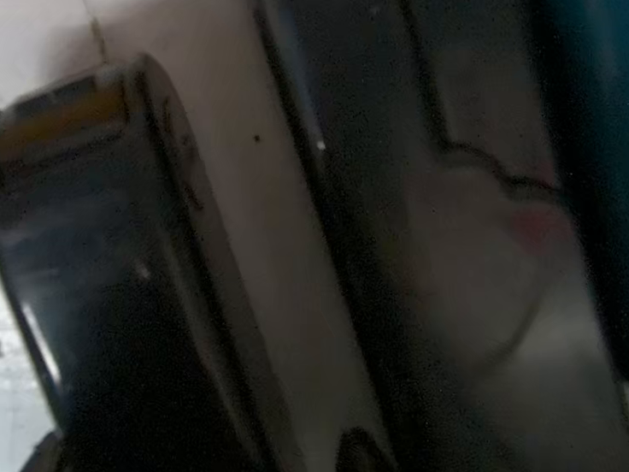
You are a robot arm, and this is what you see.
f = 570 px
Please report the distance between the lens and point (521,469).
8.8cm
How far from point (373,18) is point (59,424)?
6.2cm
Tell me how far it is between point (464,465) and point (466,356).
1.5cm
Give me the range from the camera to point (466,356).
8.2cm
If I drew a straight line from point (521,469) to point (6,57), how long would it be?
9.6cm
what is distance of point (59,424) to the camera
7.4cm
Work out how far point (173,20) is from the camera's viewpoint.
8.9cm
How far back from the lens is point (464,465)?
8.7cm
